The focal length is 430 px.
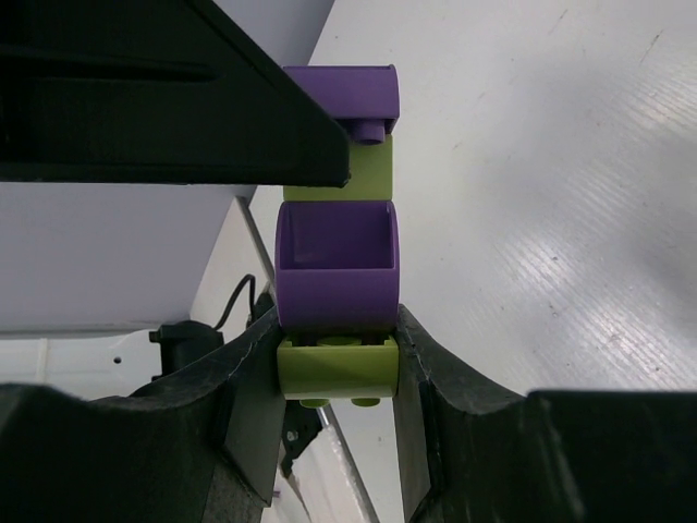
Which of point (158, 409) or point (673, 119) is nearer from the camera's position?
point (158, 409)

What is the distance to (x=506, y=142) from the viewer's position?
0.950 ft

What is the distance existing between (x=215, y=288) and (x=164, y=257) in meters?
0.096

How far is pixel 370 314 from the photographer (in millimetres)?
114

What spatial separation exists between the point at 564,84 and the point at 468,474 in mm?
272

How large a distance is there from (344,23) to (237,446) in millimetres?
496

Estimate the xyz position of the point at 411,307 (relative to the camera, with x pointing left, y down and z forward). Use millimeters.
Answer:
(-44, 39, 351)

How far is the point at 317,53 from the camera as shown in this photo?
20.57 inches

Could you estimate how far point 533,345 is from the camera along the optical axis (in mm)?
262

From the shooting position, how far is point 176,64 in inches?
3.44

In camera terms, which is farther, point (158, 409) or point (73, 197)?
point (73, 197)

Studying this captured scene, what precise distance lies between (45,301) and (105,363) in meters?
0.384

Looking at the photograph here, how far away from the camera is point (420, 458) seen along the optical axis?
0.225ft

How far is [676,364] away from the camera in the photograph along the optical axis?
20.3 centimetres

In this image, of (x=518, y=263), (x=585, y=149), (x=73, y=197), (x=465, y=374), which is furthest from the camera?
(x=73, y=197)

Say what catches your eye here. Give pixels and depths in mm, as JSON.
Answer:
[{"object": "purple brick", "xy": [335, 262], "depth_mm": 120}, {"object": "yellow-green brick", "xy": [338, 368], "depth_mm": 110}]

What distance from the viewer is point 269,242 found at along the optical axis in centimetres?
58.4

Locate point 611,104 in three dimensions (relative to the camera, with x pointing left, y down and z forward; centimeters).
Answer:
(-14.2, -8.7, 23.6)
